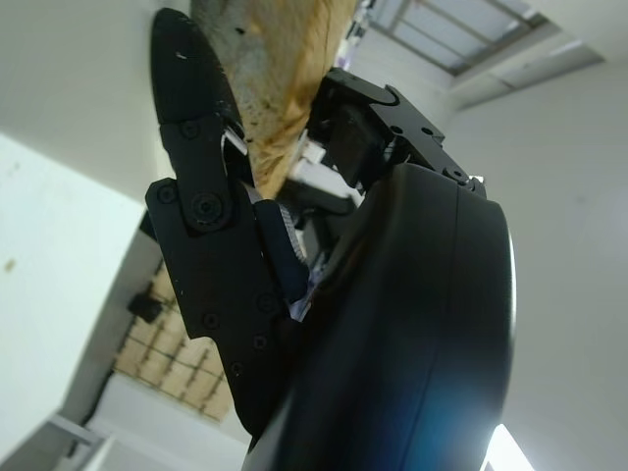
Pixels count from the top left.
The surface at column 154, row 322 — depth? 320.8 cm
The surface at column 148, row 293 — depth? 314.6 cm
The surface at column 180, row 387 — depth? 328.6 cm
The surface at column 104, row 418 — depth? 323.9 cm
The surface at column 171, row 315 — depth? 319.9 cm
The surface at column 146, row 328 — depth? 324.3 cm
